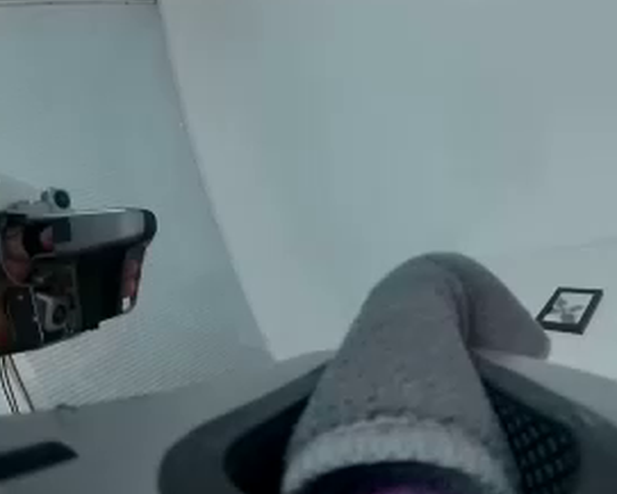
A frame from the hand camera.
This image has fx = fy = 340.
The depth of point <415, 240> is 122.0 cm.
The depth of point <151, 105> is 159.1 cm.
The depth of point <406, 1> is 88.7 cm.
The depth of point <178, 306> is 165.3 cm.
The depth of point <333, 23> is 112.8 cm.
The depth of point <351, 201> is 137.8 cm.
